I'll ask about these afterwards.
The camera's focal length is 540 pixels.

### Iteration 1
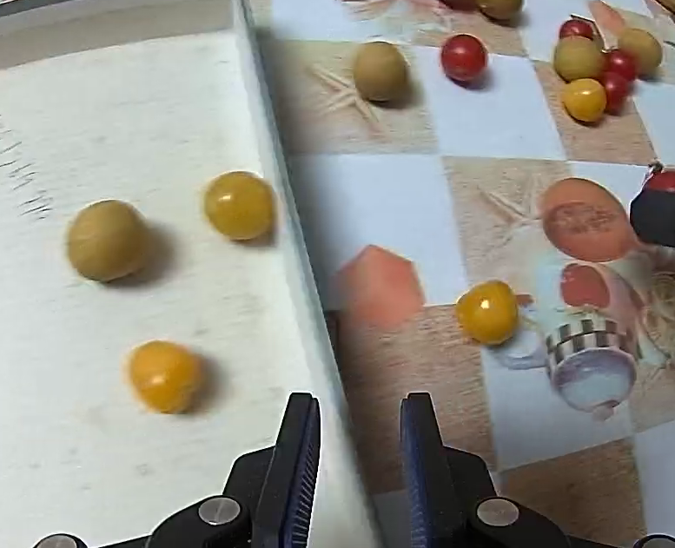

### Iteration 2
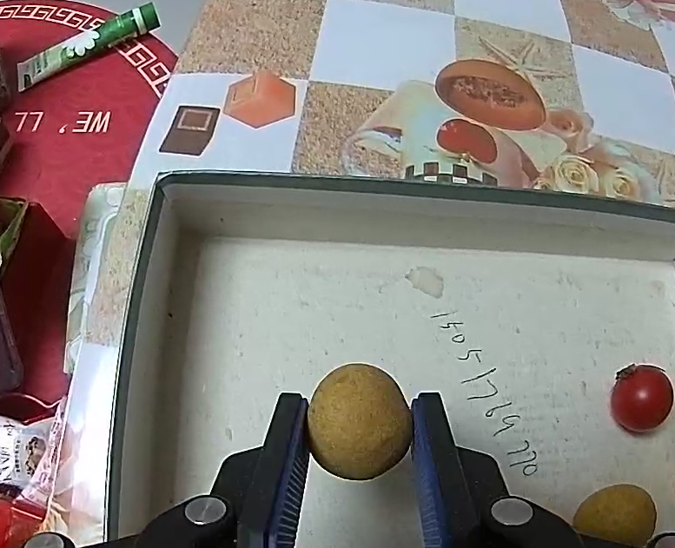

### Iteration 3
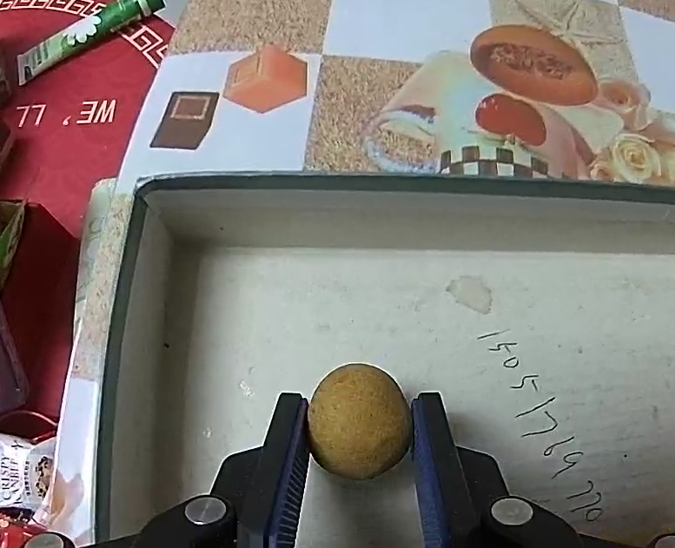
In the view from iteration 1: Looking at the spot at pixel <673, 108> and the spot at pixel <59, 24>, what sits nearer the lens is the spot at pixel <59, 24>.
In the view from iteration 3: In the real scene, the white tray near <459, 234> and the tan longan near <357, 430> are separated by 7 centimeters, point to point.
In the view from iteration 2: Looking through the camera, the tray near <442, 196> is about 17 centimeters away.
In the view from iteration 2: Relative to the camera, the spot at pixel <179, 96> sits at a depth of 22 centimeters.
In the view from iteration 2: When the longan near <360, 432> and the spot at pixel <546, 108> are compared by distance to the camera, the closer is the longan near <360, 432>.
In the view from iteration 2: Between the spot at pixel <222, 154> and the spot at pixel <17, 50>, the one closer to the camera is the spot at pixel <222, 154>.
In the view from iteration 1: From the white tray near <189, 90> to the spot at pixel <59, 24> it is 7 centimeters.
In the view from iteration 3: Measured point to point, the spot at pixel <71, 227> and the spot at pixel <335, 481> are 32 centimeters apart.
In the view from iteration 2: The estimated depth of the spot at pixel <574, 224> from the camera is 18 centimeters.
